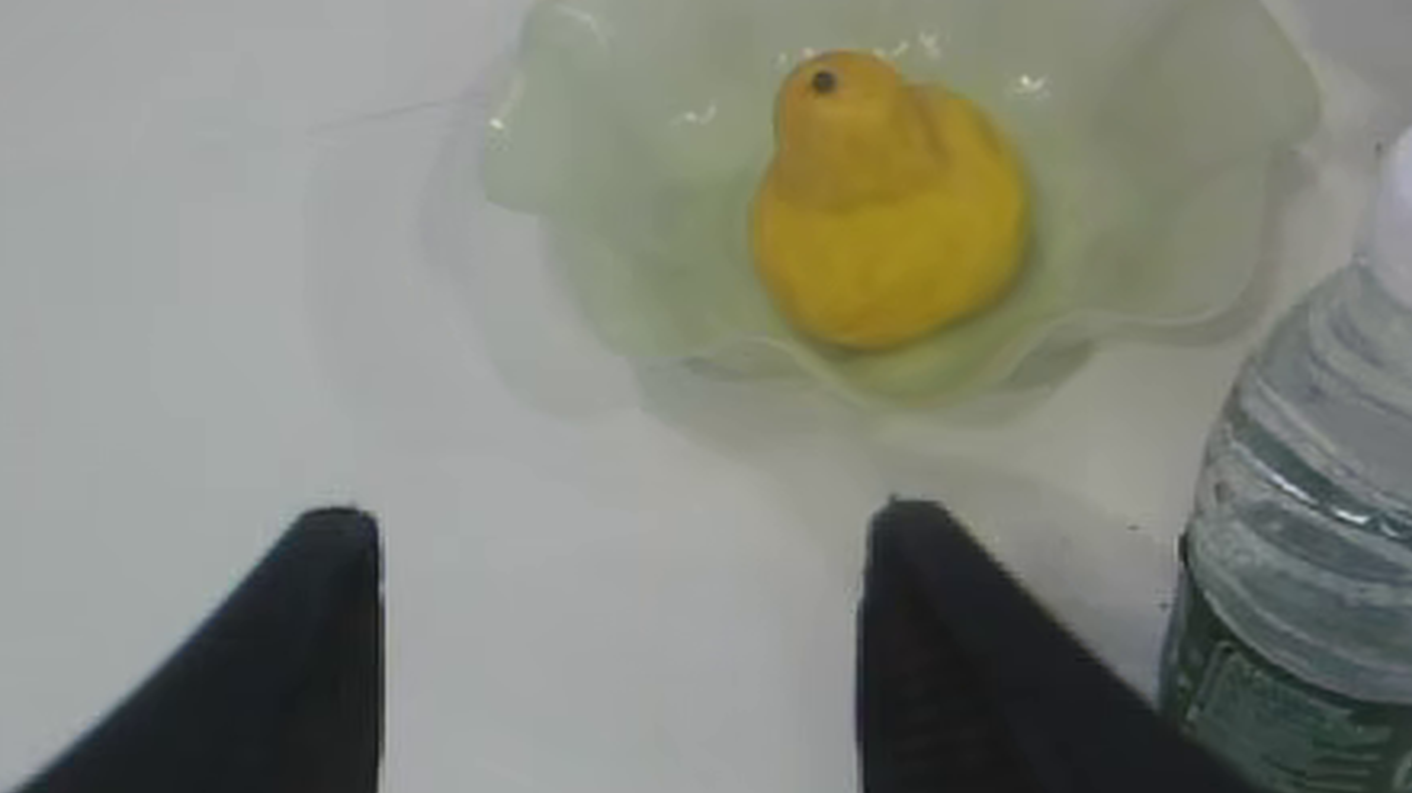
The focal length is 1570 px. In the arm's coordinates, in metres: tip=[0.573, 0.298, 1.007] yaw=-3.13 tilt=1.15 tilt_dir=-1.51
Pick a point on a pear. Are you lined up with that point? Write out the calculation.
Pear: pixel (890, 207)
Where the gripper would land if lowered straight down: below the image
Gap right in the image: about 0.054 m
Gap up in the image: about 0.216 m
Image right, in the arm's axes = (cos(yaw), sin(yaw)) = (cos(-3.13), sin(-3.13)) = (-1.000, -0.012)
Image up, in the arm's axes = (-sin(yaw), cos(yaw)) = (0.012, -1.000)
Move = gap right * image right + gap up * image up = 0.054 * (-1.000, -0.012) + 0.216 * (0.012, -1.000) = (-0.051, -0.217) m
Goal = tip + move = (0.573, 0.298) + (-0.051, -0.217) = (0.522, 0.081) m
Distance to move = sqrt((-0.051)^2 + (-0.217)^2) = 0.223 m
Lined up (within 0.02 m)? 0.223 >= 0.02, so no
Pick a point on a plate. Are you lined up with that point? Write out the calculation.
Plate: pixel (592, 110)
Where the gripper would land if lowered straight down: below the image
Gap right in the image: about -0.027 m
Gap up in the image: about 0.292 m
Image right, in the arm's axes = (cos(yaw), sin(yaw)) = (cos(-3.13), sin(-3.13)) = (-1.000, -0.012)
Image up, in the arm's axes = (-sin(yaw), cos(yaw)) = (0.012, -1.000)
Move = gap right * image right + gap up * image up = -0.027 * (-1.000, -0.012) + 0.292 * (0.012, -1.000) = (0.031, -0.292) m
Goal = tip + move = (0.573, 0.298) + (0.031, -0.292) = (0.604, 0.006) m
Distance to move = sqrt(0.031^2 + (-0.292)^2) = 0.294 m
Lined up (within 0.02 m)? 0.294 >= 0.02, so no
